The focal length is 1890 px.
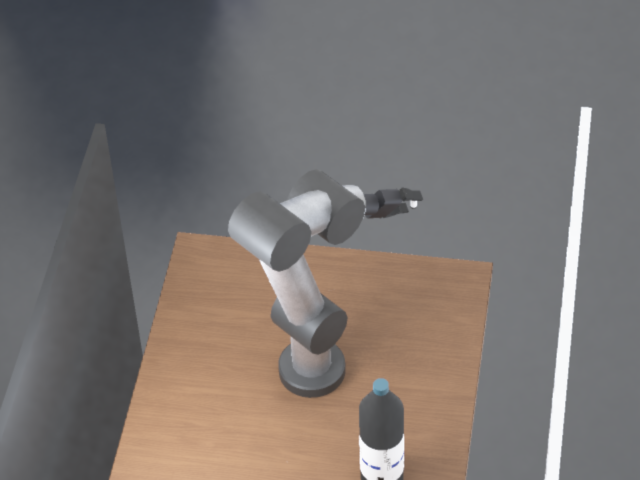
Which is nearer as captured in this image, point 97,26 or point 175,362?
point 175,362

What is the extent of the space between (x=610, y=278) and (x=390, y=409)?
74.24 inches

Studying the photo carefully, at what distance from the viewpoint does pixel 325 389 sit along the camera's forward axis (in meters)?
3.980

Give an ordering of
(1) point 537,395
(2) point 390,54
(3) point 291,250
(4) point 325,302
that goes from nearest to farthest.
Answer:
(3) point 291,250 < (4) point 325,302 < (1) point 537,395 < (2) point 390,54

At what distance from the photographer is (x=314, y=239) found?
5523 mm

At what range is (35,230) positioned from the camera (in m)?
5.582

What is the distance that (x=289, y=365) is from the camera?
401.2 centimetres

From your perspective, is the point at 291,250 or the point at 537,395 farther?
the point at 537,395

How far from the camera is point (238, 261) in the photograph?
425.8 cm

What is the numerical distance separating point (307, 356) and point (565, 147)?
6.656 ft

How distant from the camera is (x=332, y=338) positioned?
3.899 m

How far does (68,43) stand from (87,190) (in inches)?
86.34

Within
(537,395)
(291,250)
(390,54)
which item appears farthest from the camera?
(390,54)

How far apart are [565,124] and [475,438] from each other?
122.0 centimetres

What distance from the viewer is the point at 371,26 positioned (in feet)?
20.107

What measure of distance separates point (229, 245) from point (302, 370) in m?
0.442

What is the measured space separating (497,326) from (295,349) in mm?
1452

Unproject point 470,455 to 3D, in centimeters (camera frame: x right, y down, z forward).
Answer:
(39.8, 57.0, 499.7)

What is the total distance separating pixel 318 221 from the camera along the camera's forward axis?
3.707 metres

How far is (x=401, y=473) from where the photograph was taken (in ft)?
12.505

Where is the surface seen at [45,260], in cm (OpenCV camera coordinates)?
(-79.9, 6.0, 550.2)

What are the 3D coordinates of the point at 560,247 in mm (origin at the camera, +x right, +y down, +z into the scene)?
(696, 22, 5471)
